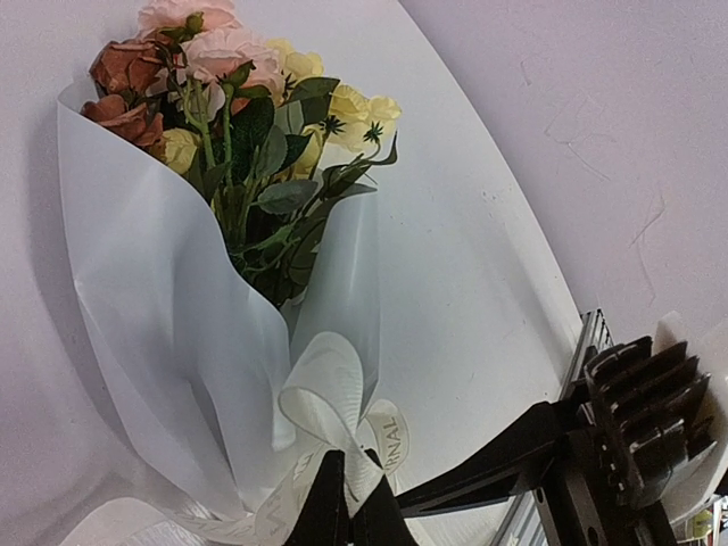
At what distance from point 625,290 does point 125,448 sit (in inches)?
29.18

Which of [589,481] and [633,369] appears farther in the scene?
[589,481]

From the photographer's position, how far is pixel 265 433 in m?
0.130

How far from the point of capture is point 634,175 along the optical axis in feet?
1.680

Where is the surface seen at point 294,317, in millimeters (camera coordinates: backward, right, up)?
(-167, -26, -23)

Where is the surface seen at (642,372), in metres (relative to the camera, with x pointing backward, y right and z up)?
(-0.066, 0.062, -0.023)

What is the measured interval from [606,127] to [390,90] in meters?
0.375

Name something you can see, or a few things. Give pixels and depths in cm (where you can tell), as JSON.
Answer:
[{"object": "cream ribbon", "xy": [324, 393]}, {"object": "white paper", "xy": [159, 296], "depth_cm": 12.6}]

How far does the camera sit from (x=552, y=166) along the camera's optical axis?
601mm

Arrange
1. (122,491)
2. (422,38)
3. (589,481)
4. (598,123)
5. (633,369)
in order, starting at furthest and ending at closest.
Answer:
(422,38) > (598,123) > (122,491) > (589,481) > (633,369)

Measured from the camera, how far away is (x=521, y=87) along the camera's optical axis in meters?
0.584

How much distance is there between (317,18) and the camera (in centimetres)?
41.4

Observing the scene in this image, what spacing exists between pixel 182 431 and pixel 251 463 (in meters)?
0.029

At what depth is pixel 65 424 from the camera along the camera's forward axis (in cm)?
14.3

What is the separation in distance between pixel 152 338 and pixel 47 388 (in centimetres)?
8.8

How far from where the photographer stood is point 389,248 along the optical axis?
0.341m

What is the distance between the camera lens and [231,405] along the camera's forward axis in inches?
5.01

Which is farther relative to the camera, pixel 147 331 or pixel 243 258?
pixel 243 258
